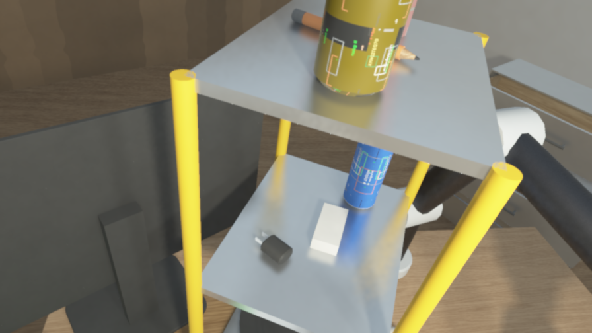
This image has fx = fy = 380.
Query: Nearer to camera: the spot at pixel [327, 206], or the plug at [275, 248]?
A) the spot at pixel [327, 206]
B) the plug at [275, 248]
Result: B
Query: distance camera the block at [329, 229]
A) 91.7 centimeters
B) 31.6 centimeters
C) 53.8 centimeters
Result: C
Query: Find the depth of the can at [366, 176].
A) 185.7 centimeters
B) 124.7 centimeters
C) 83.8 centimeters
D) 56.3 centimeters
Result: D
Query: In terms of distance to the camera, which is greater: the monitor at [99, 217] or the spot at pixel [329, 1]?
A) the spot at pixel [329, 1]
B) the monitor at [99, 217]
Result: B
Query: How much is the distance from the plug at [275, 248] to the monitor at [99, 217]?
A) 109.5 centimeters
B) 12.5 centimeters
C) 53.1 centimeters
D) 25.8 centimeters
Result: D
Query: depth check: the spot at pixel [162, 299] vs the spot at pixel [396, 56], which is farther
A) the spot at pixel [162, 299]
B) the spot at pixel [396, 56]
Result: A
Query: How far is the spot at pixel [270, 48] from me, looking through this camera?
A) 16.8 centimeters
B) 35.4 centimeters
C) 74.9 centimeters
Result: B
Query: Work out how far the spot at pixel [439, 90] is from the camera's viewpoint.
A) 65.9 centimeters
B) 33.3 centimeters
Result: B
